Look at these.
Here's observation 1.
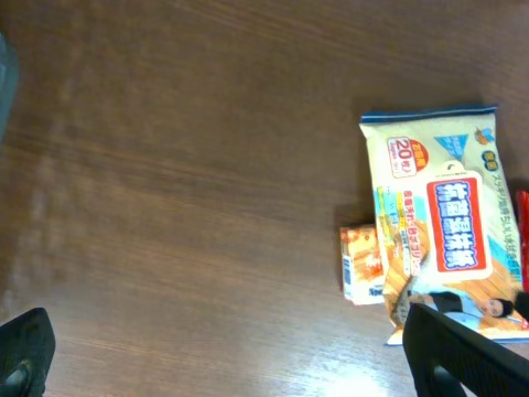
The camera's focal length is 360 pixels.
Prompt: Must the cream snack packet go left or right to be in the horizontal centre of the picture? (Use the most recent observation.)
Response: Left.

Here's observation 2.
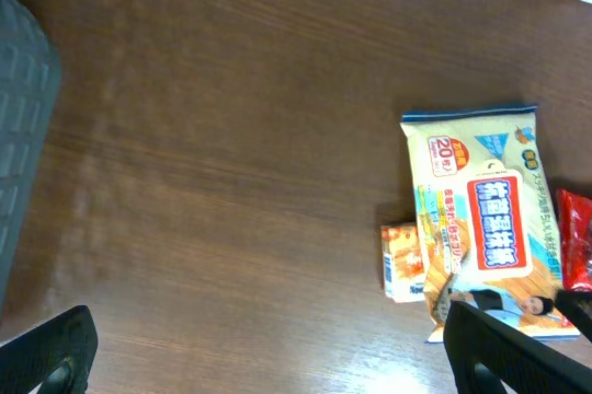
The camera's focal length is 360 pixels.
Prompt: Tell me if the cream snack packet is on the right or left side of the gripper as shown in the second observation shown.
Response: Right.

